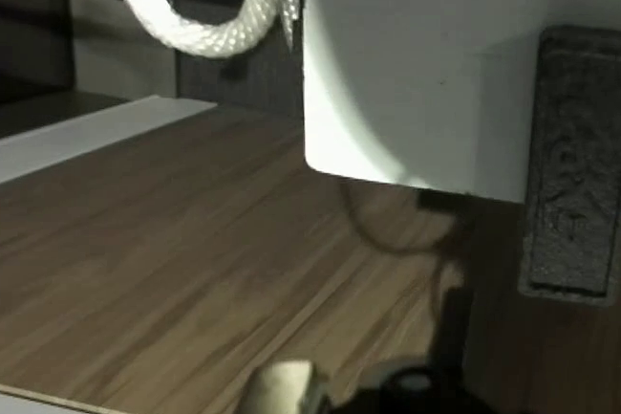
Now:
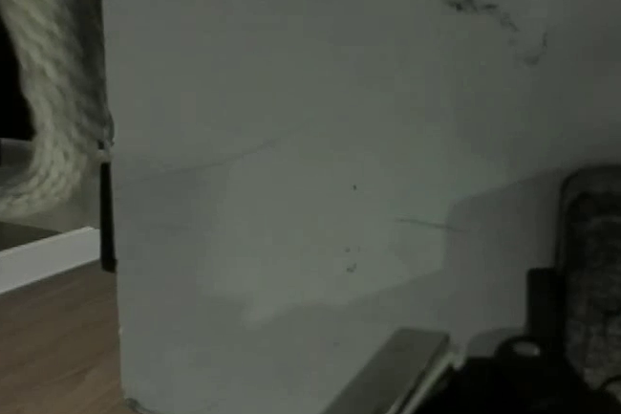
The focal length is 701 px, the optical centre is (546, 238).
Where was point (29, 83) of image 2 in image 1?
out of view
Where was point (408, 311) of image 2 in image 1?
[474, 108]
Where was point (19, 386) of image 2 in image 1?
[133, 218]
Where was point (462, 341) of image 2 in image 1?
[505, 126]
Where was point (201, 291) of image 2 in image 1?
[354, 96]
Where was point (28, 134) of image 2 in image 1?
[228, 2]
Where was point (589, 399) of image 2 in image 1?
on the gripper
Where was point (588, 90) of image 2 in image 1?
out of view
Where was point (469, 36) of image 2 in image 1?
out of view
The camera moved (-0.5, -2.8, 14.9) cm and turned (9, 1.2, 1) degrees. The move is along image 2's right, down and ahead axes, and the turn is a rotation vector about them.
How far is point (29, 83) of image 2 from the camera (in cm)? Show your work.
In image 1: out of view, so can't triangulate
Depth by eye ≈ 20.2 cm
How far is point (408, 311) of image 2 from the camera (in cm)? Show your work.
In image 1: (474, 108)
Lens distortion: small
Corrected for the turn = (474, 108) rotated by (-9, -1.2, -1) degrees = (459, 221)
Shift in y = 221 − 311 = -90 px
Pixels from centre = 221 − 238 = -17 px
Depth = (focal length × move down − pixels from centre × move ahead) / shift = (701 × (-2.8) − (-17) × 14.9) / (-90) = (-1962.8 − (-253.3)) / (-90) = -1709.5 / (-90) = 19.0 cm
